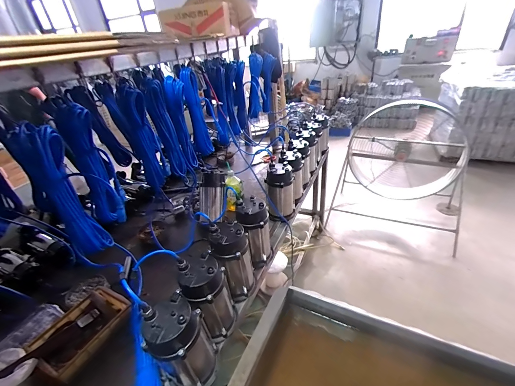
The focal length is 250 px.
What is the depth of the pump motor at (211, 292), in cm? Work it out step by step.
Edge pixels: (190, 256), (219, 342)
Actual size ≈ 26.7 cm
Size in the image = √((219 - 190)² + (342 - 256)²) = 91 px
Depth = focal length · actual size / size in the image = 250 · 26.7 / 91 = 73.4 cm
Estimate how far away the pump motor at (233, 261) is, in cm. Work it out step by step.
Edge pixels: (223, 221), (243, 300)
Actual size ≈ 27.7 cm
Size in the image = √((243 - 223)² + (300 - 221)²) = 81 px
Depth = focal length · actual size / size in the image = 250 · 27.7 / 81 = 85.5 cm
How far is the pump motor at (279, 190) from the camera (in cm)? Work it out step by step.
Edge pixels: (274, 162), (277, 219)
Actual size ≈ 26.8 cm
Size in the image = √((277 - 274)² + (219 - 162)²) = 57 px
Depth = focal length · actual size / size in the image = 250 · 26.8 / 57 = 117.5 cm
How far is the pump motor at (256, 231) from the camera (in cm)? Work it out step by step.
Edge pixels: (244, 195), (266, 263)
Actual size ≈ 27.3 cm
Size in the image = √((266 - 244)² + (263 - 195)²) = 71 px
Depth = focal length · actual size / size in the image = 250 · 27.3 / 71 = 96.1 cm
